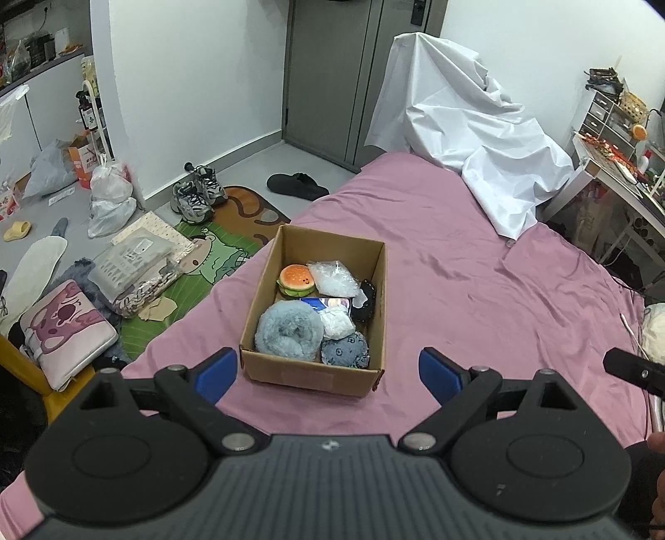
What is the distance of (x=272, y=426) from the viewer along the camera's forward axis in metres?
0.34

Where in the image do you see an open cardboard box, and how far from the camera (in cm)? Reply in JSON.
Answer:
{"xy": [266, 287], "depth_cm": 38.9}

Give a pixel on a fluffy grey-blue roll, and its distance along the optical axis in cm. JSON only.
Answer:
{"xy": [289, 330], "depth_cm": 34.6}

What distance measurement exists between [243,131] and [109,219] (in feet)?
2.61

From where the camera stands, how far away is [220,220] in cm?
119.4

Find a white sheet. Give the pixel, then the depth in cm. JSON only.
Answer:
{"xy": [466, 137], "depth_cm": 77.5}

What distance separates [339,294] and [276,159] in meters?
1.33

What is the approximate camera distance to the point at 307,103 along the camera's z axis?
1.44 metres

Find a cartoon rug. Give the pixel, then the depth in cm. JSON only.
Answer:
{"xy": [216, 254], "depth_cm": 107.8}

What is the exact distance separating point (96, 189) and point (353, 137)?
1208mm

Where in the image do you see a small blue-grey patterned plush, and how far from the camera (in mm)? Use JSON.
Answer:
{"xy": [346, 350], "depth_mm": 384}

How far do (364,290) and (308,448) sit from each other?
37.1cm

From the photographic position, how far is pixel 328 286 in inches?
16.85

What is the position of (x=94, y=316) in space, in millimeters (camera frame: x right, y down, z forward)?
(-747, 124, 768)

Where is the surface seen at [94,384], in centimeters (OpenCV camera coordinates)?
(-7.4, 3.3, 7.2)

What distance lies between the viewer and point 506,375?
0.39 meters

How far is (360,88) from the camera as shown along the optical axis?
1.22 metres

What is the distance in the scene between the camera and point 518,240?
58.4 cm

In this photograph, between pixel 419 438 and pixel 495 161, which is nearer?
pixel 419 438

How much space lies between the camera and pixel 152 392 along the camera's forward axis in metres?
0.08

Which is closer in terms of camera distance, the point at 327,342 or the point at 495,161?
the point at 327,342

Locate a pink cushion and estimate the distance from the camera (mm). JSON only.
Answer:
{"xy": [67, 328], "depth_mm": 696}

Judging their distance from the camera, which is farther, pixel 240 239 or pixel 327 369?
pixel 240 239
